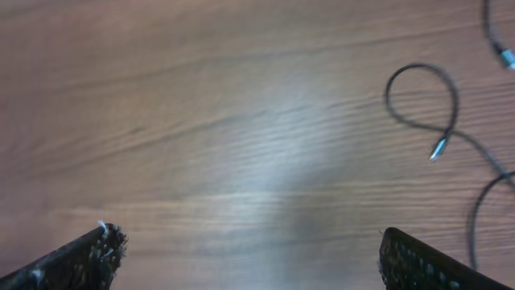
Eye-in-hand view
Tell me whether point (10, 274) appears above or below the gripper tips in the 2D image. below
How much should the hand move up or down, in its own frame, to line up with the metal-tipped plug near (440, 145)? down by 7.9 cm
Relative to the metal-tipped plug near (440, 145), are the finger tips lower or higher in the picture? lower
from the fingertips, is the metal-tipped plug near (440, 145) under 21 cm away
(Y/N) N
